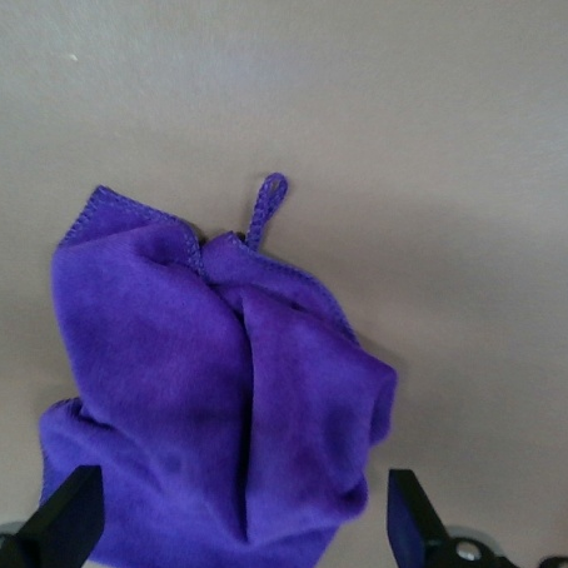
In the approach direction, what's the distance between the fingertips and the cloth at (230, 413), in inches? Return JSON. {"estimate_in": 1.8}
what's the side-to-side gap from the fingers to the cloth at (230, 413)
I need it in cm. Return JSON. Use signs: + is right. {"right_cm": -1.1}
